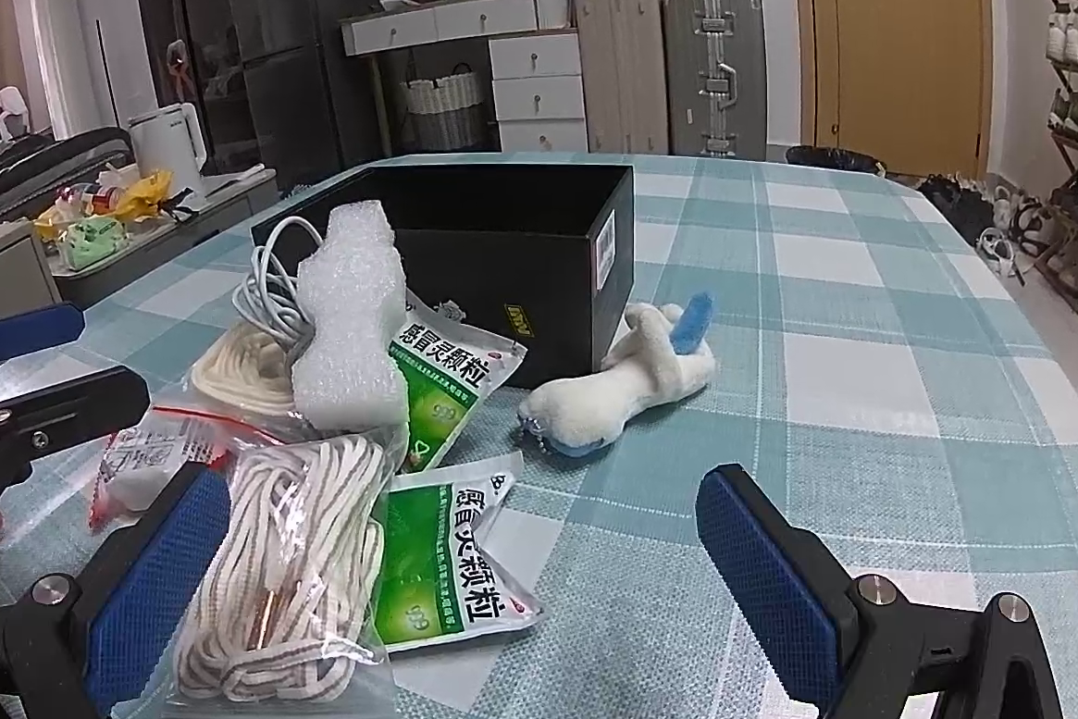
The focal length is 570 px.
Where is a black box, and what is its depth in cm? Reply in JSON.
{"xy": [526, 244], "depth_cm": 22.3}
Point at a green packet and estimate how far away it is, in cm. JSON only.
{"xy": [449, 362], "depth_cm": 21.6}
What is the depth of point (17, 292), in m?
0.652
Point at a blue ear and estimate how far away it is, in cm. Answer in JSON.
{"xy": [696, 316], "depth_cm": 23.1}
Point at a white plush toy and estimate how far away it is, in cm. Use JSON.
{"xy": [660, 362], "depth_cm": 21.5}
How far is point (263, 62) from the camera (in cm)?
235.0
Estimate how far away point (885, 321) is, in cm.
25.9
